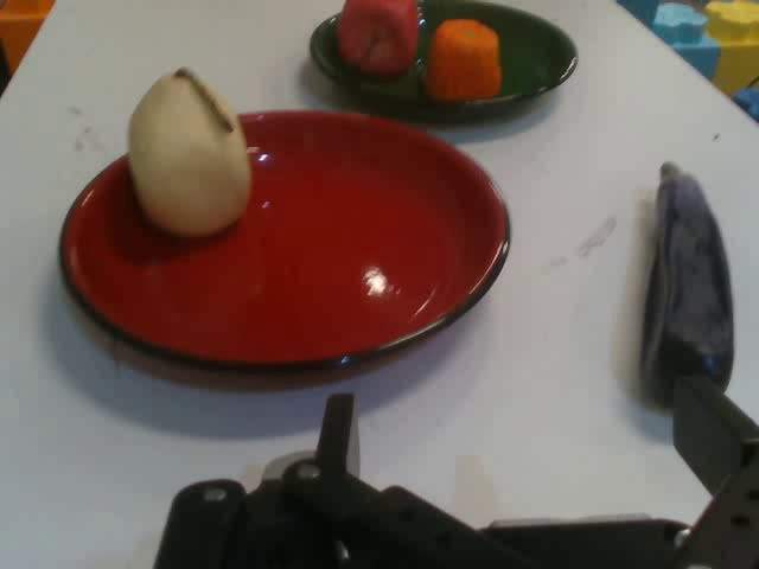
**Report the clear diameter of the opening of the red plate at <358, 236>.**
22.9 centimetres.

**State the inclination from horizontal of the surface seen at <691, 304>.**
3 deg.

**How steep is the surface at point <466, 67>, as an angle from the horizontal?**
83 deg.

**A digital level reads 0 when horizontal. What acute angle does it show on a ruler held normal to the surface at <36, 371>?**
90 deg.

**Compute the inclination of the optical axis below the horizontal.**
40 deg.

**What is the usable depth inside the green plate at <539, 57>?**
3.0 centimetres.

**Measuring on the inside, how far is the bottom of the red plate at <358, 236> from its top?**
3.6 centimetres.

